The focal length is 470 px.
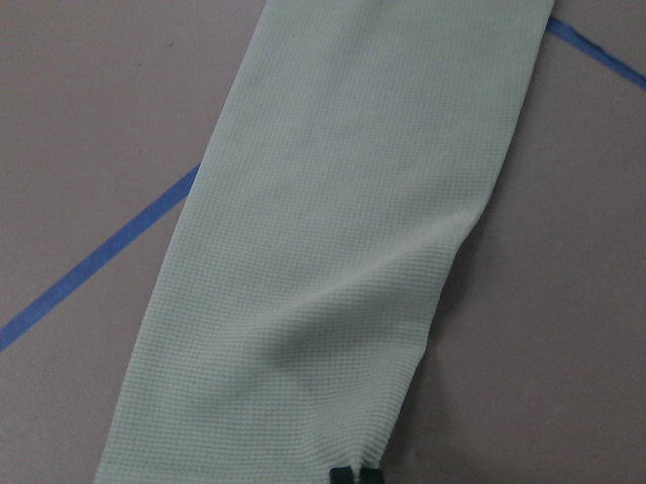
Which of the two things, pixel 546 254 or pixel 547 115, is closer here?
pixel 546 254

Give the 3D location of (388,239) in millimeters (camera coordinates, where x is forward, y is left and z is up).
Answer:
(207, -28, 2)

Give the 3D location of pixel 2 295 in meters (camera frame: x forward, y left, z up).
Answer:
(0.224, 0.154, -0.025)

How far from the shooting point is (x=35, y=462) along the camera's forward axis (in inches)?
7.65

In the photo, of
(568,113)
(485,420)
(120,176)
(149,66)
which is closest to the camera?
(485,420)

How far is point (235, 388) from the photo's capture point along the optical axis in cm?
19.2

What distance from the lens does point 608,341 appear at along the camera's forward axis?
181 millimetres

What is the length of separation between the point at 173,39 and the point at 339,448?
23.4 cm

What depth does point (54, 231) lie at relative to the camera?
234mm

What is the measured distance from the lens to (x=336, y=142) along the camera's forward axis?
0.749 ft

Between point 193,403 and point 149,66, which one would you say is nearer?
point 193,403

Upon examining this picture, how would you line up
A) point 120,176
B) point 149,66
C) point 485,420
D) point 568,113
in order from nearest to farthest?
1. point 485,420
2. point 568,113
3. point 120,176
4. point 149,66

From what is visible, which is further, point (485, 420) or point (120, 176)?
point (120, 176)

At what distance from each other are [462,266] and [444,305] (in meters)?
0.019

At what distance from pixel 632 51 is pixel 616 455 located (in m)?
0.183

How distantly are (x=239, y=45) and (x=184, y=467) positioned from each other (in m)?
0.212

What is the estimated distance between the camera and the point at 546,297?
190 mm

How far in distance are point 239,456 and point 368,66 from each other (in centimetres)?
19.3

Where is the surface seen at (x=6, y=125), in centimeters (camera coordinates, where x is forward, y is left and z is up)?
(26.3, 17.8, 6.7)

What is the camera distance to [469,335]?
0.188m

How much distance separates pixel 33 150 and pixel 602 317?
0.287m

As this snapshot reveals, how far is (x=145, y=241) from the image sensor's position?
0.224 m

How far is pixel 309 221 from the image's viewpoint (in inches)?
8.48
